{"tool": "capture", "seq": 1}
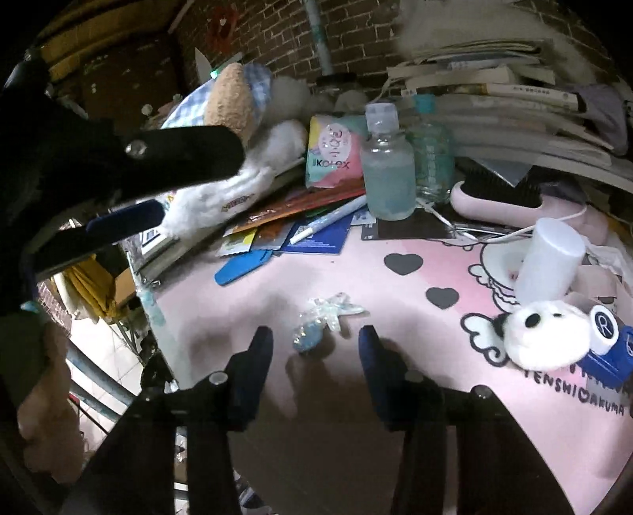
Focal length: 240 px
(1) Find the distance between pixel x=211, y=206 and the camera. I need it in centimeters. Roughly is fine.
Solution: 20
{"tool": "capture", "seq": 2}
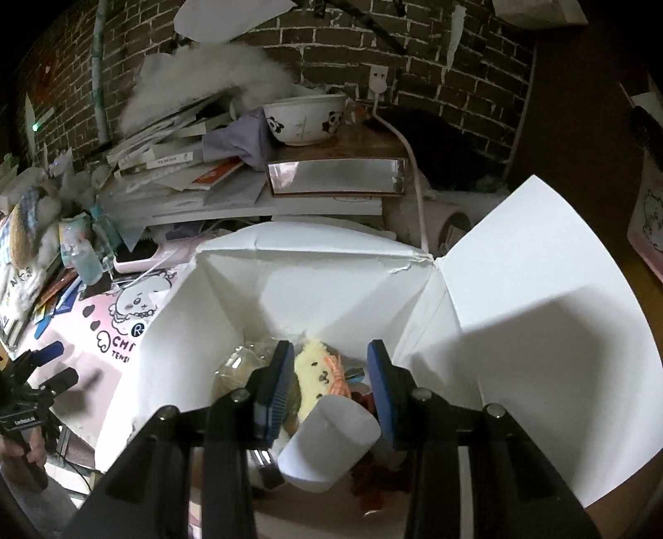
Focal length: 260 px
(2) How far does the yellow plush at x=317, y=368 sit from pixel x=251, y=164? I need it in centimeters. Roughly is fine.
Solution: 29
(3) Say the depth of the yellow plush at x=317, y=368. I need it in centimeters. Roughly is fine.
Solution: 17
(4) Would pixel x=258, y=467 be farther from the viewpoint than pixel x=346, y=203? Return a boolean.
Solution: false
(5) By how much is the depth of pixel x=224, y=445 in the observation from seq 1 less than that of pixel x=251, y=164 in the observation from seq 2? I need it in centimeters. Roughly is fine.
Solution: 28
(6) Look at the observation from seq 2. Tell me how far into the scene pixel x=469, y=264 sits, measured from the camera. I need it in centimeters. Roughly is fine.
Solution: 10
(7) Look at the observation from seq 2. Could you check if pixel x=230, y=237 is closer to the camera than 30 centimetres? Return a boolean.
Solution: true
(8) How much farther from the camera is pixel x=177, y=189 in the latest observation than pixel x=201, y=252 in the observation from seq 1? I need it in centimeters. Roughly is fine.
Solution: 5
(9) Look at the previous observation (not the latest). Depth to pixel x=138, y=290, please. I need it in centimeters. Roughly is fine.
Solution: 23
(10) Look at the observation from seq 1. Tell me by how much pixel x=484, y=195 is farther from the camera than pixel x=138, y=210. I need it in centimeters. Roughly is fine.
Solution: 5
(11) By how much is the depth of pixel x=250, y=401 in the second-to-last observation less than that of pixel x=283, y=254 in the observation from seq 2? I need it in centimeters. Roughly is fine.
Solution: 8
